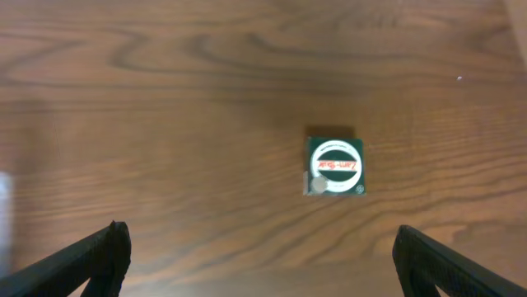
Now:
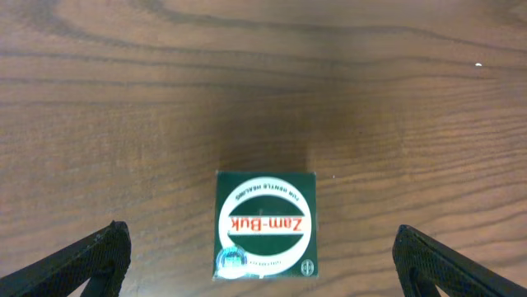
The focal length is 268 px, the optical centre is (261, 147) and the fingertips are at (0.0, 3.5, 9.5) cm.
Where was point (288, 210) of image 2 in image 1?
[349, 158]
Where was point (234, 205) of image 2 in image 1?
[319, 154]
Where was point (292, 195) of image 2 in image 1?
[350, 150]
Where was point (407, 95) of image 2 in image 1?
[412, 97]
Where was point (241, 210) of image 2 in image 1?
[323, 157]
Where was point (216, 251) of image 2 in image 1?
[310, 178]
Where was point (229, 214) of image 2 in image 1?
[317, 159]
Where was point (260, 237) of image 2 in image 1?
[334, 171]
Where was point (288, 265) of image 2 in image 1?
[349, 187]
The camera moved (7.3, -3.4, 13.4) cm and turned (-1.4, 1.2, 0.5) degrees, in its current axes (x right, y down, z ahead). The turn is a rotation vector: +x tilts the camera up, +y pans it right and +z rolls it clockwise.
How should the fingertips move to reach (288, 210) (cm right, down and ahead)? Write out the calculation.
Same point in image 1: (349, 158)
Lens distortion: small
Without the rotation = (349, 158) rotated by (1.4, -1.2, -0.5) degrees = (343, 151)
Shift in y = 151 - 210 = -59 px
Pixels from centre = 151 - 147 = 4 px
Depth = (focal length · move down - pixels from centre · move ahead) / shift = (268 · (-3.4) - 4 · 13.4) / (-59) = (-911.2 - 53.6) / (-59) = -964.8 / (-59) = 16.4 cm
Right of the camera = (x - centre x) · depth / focal length = (288 - 261) · 16.4 / 268 = 1.7 cm
Down from the camera = (y - centre y) · depth / focal length = (210 - 147) · 16.4 / 268 = 3.9 cm
From the fingertips = (right, down, depth) - fingertips = (1.7, 3.9, 16.4) - (0.0, 3.5, 9.5) = (1.7, 0.4, 6.9) cm
Between the fingers? no
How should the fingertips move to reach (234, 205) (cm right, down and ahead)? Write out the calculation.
Same point in image 1: (319, 154)
Lens distortion: small
Without the rotation = (319, 154) rotated by (1.4, -1.2, -0.5) degrees = (313, 147)
Shift in x = 313 - 234 = 79 px
Pixels from centre = 313 - 261 = 52 px
Depth = (focal length · move right - pixels from centre · move ahead) / shift = (268 · 7.3 - 52 · 13.4) / 79 = (1956.4 - 696.8) / 79 = 1259.6 / 79 = 15.9 cm
Right of the camera = (x - centre x) · depth / focal length = (234 - 261) · 15.9 / 268 = -1.6 cm
Down from the camera = (y - centre y) · depth / focal length = (205 - 147) · 15.9 / 268 = 3.4 cm
From the fingertips = (right, down, depth) - fingertips = (-1.6, 3.4, 15.9) - (0.0, 3.5, 9.5) = (-1.6, -0.1, 6.4) cm
Between the fingers? no
